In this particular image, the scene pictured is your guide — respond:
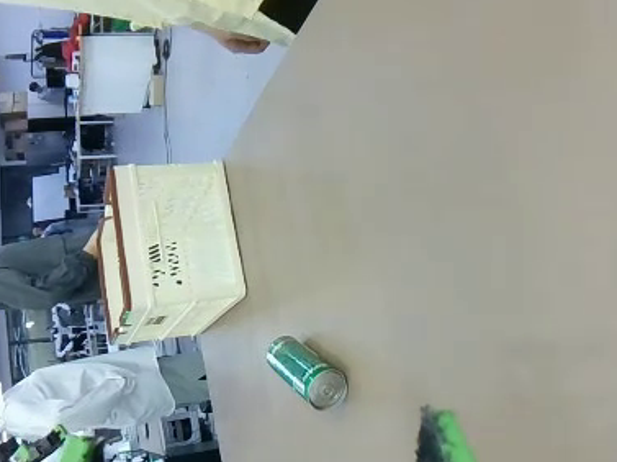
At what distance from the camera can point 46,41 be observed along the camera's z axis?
449.6cm

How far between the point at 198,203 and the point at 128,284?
0.601 ft

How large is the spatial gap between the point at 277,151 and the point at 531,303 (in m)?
0.482

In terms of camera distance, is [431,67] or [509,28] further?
[431,67]

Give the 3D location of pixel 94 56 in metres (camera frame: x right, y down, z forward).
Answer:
(-1.357, -1.140, 3.507)

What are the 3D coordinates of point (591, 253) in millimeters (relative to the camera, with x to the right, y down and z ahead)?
(186, 12, 356)

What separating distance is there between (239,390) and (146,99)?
3064 millimetres

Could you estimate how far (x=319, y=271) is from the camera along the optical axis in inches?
28.42

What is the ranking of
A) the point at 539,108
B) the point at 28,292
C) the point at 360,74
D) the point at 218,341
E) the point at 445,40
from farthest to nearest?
the point at 28,292 → the point at 218,341 → the point at 360,74 → the point at 445,40 → the point at 539,108

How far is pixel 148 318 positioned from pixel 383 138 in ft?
1.944

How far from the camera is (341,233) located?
0.670m

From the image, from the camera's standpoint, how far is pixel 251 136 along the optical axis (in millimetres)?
908

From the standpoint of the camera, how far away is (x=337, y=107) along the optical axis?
2.135ft

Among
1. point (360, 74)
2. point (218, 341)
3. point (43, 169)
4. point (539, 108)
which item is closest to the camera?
point (539, 108)

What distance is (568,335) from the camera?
0.376 m

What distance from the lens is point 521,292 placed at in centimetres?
41.8

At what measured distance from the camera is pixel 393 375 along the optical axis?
585 mm

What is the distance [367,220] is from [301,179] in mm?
160

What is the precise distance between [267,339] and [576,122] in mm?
642

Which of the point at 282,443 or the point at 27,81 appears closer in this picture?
the point at 282,443

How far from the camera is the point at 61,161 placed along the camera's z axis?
4813 mm

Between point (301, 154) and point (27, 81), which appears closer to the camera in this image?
point (301, 154)

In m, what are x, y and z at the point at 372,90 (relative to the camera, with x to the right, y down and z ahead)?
(0.066, -0.142, 0.587)
